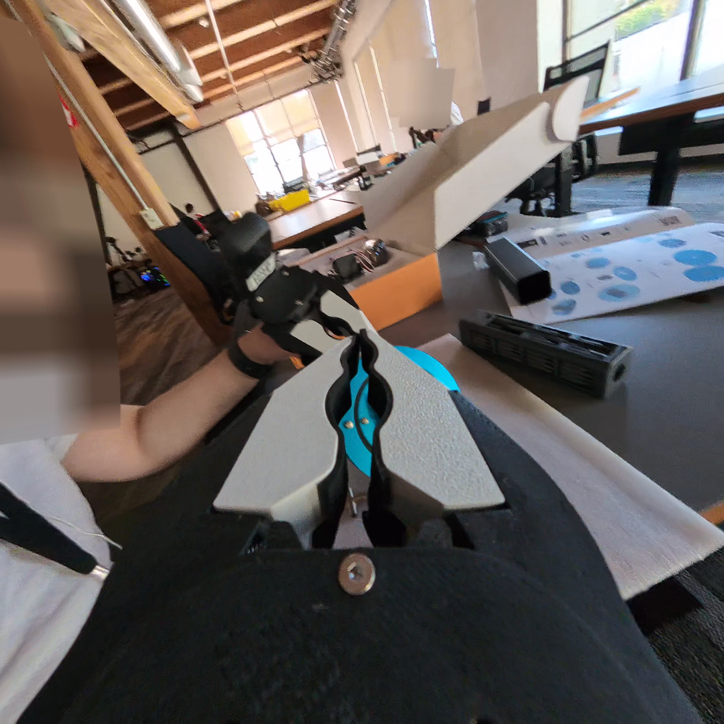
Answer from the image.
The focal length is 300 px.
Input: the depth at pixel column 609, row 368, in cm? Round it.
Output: 26
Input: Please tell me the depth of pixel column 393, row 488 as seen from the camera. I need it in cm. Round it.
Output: 7
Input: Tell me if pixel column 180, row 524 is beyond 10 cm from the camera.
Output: No.
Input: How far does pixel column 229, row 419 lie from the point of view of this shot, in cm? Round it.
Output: 42
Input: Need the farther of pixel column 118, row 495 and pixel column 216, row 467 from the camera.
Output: pixel column 118, row 495
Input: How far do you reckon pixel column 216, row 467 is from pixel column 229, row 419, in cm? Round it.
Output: 39
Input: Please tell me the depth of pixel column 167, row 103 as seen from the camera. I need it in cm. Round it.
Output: 489
